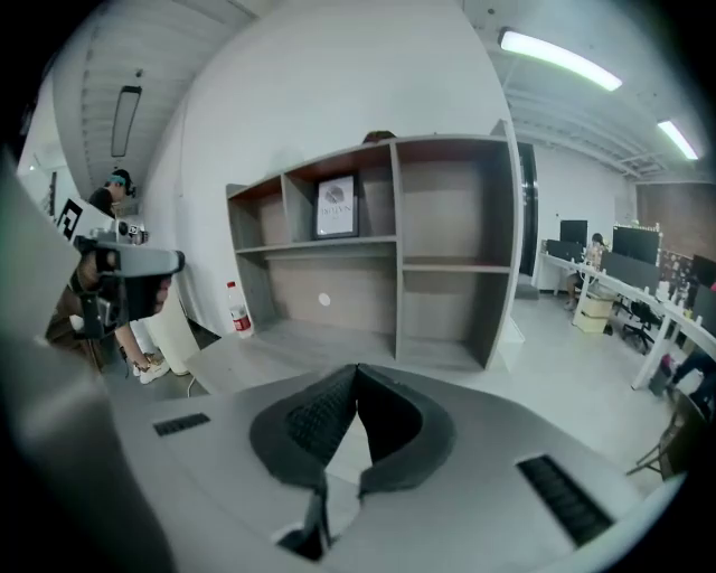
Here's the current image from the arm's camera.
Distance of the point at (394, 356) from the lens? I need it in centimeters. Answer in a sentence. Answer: It's roughly 48.0 cm from the lens.
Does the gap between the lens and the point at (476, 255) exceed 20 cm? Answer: yes
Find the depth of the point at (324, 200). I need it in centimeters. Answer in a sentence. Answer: It's 49.7 cm away.
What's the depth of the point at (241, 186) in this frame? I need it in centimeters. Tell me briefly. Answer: 55.0 cm.
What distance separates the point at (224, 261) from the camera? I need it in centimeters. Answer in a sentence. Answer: I'd estimate 84.7 cm.
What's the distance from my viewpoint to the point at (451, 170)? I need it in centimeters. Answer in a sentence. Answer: The camera is 36.8 cm from the point at (451, 170).
